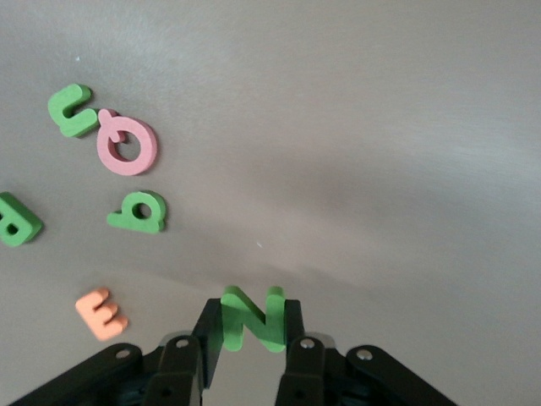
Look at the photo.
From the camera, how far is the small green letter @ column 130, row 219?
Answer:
19.4 cm
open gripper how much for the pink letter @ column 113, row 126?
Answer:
3.3 cm
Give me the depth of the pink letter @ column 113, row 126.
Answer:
18.0 cm
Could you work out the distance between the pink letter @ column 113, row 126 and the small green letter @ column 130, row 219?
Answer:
5.4 cm
